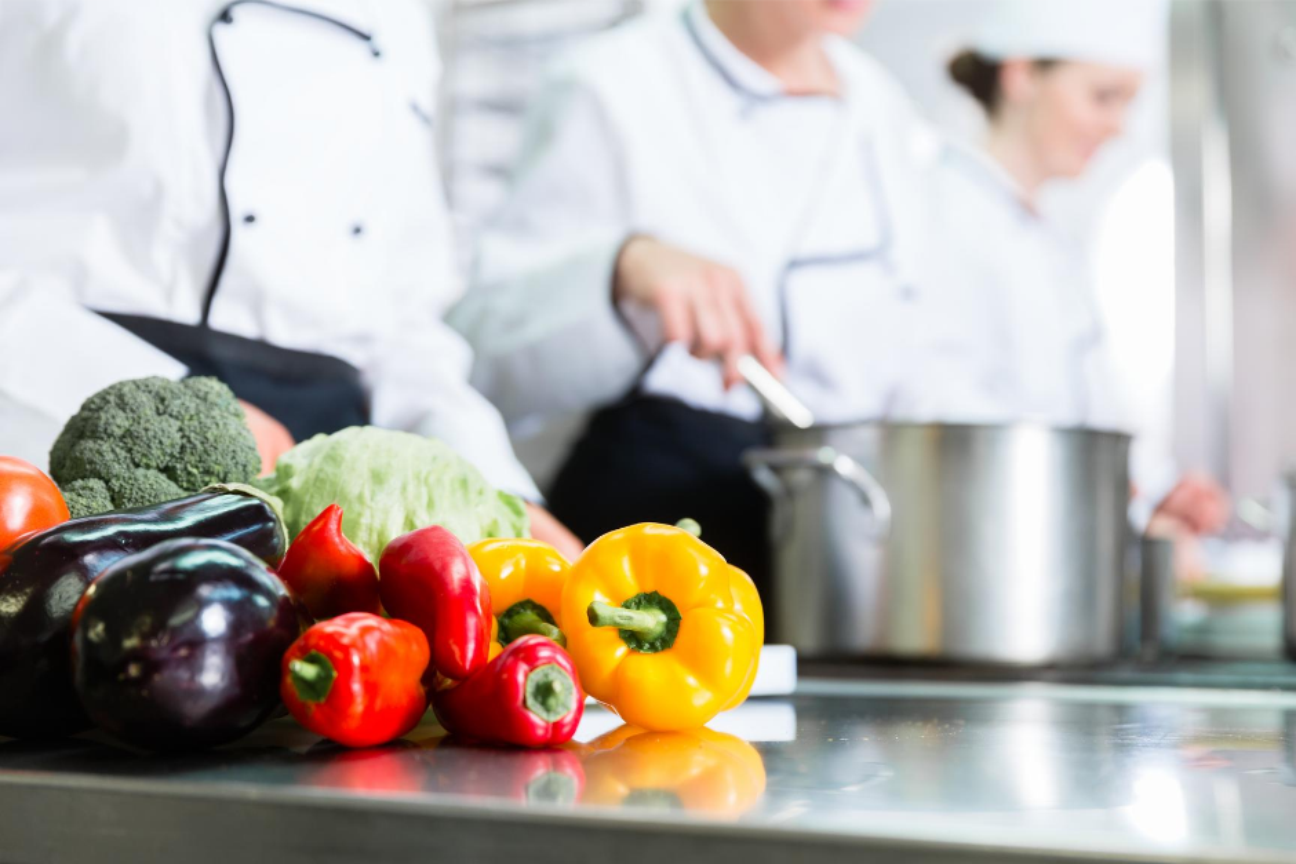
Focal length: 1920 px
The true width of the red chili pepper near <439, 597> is 0.044 m.
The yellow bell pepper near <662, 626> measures 0.093 m across.
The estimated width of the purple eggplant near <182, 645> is 0.096 m.
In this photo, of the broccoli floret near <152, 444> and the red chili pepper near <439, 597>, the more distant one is the broccoli floret.
